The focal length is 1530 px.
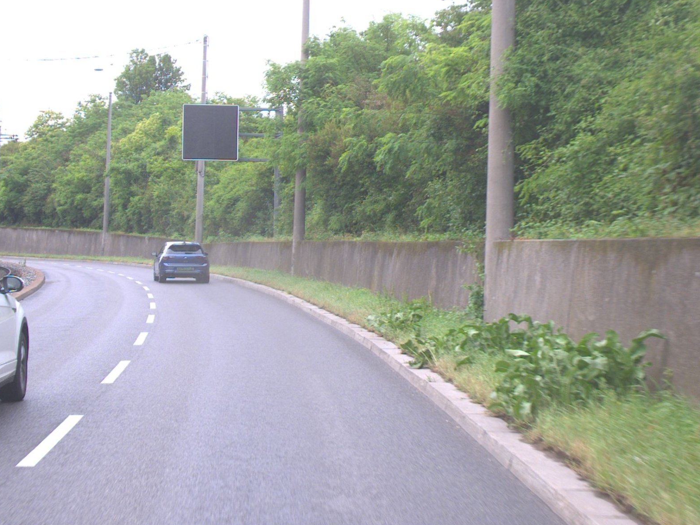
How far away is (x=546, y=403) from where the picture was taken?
11.3m

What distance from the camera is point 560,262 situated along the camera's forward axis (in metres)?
17.2

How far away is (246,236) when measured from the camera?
6902 centimetres

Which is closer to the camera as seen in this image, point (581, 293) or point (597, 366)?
point (597, 366)

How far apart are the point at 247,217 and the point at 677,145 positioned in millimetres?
55362

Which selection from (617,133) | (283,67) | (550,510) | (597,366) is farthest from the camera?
(283,67)

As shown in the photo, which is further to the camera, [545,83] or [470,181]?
[470,181]

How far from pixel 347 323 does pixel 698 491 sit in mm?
19064

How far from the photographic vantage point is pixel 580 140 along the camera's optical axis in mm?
20755

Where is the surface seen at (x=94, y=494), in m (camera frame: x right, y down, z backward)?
(-1.57, 1.41, -9.33)

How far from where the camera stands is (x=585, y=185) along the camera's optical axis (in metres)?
19.1

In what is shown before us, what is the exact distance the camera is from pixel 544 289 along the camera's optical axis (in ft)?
58.8

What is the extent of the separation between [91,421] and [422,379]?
4.78 meters

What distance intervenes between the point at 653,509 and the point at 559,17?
1386 cm

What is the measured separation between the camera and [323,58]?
49.5 meters

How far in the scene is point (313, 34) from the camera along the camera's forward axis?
5008 cm

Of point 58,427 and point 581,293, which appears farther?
point 581,293

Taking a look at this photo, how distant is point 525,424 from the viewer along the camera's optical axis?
456 inches

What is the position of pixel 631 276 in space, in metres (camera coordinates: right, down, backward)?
(2.56, 0.12, -13.92)

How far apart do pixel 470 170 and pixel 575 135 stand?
7.30m

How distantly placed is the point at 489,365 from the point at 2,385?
4874 millimetres

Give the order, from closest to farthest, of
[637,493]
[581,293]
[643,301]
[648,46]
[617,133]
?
[637,493] < [643,301] < [581,293] < [617,133] < [648,46]

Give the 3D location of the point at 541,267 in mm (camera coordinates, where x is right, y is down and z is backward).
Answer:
(2268, 59, -18127)
